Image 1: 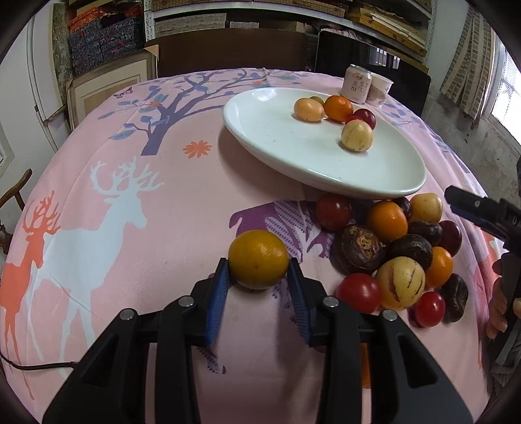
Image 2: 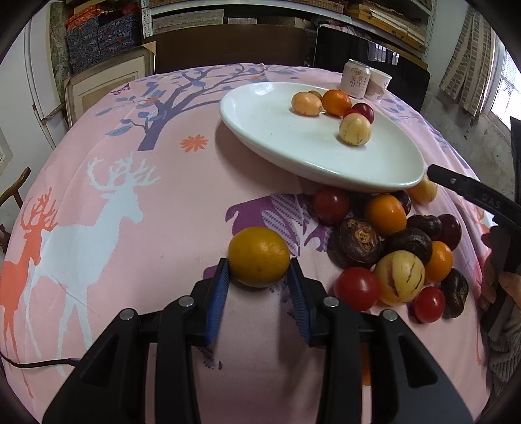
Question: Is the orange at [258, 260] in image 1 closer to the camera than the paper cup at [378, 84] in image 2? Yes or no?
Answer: yes

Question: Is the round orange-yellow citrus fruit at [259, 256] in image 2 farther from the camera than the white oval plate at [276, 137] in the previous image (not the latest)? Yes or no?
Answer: no

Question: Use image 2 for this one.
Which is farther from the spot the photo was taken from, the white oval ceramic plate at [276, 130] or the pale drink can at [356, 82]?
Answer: pale drink can

